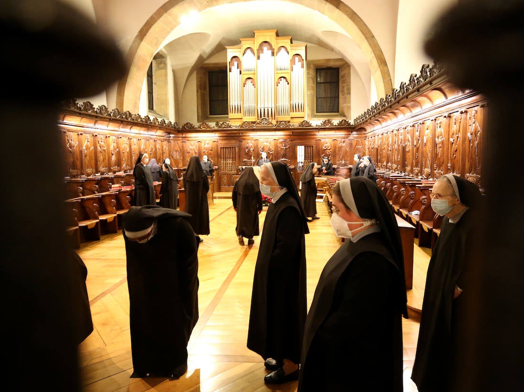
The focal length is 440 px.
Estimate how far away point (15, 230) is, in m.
1.201
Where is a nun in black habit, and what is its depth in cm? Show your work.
Location: (280, 277)
Edge pixels: (278, 382), (282, 162)
Apparent size = √((282 − 278)² + (382 − 162)²) = 220 px
Actual size ≈ 176.1 cm
Distance from the camera = focal length × actual size / apparent size = 440 × 176.1 / 220 = 352.2 cm
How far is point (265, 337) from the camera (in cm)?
357.0
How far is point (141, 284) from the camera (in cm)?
357.2
